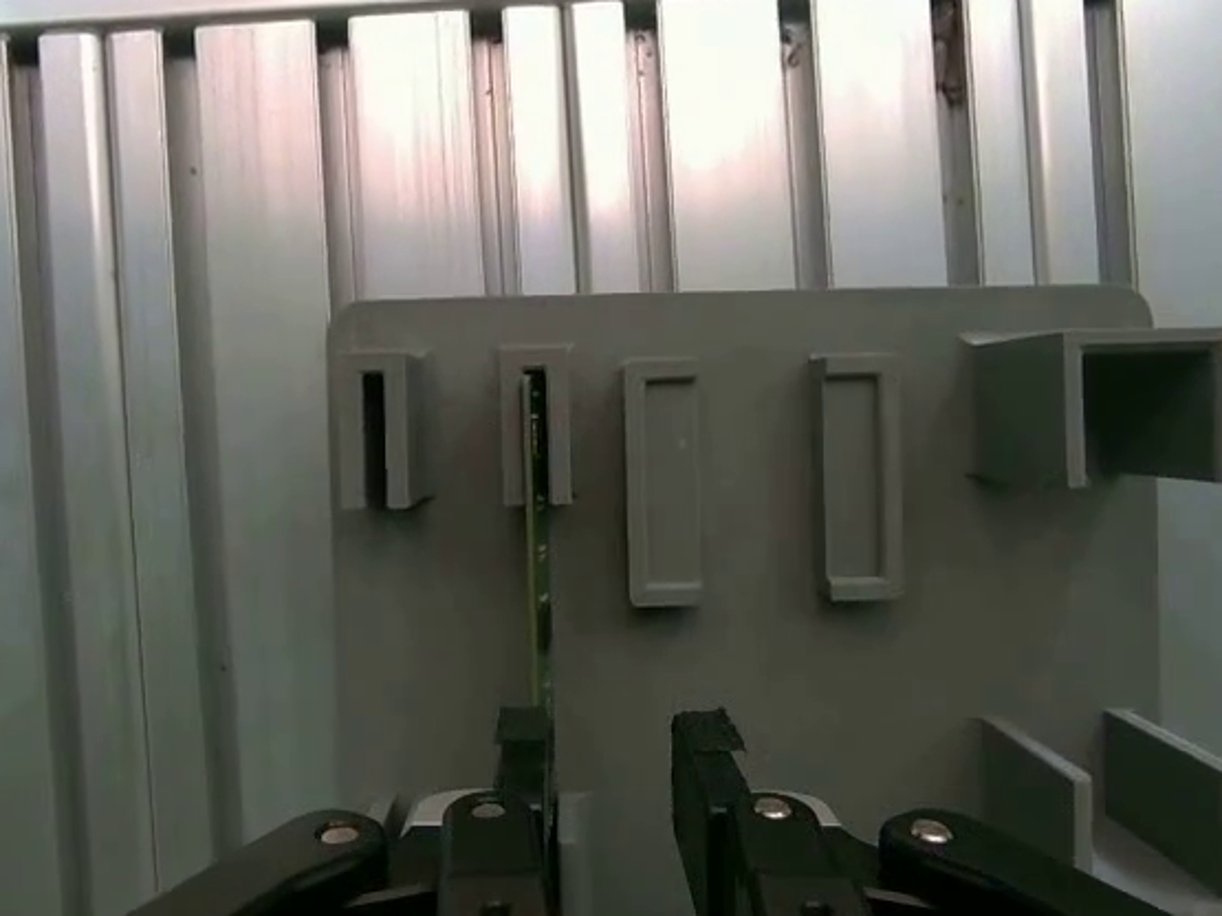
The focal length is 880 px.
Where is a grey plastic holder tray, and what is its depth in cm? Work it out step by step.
Location: (850, 525)
Edge pixels: (340, 613), (1157, 604)
Apparent size = sqrt((1157 - 340)**2 + (613 - 604)**2) = 817 px
Actual size ~ 20.5 cm
Distance from the camera = focal length * actual size / apparent size = 880 * 20.5 / 817 = 22.1 cm
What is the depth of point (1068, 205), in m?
0.22
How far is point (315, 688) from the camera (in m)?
0.22
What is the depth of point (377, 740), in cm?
21.5
